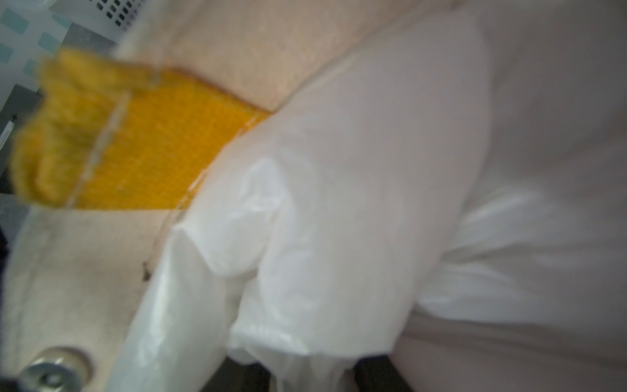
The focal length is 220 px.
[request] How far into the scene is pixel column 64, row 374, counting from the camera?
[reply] 0.067 m.
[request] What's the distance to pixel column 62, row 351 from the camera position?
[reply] 0.065 m.
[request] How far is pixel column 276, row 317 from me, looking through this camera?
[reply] 0.055 m.
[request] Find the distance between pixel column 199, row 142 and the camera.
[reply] 0.049 m.
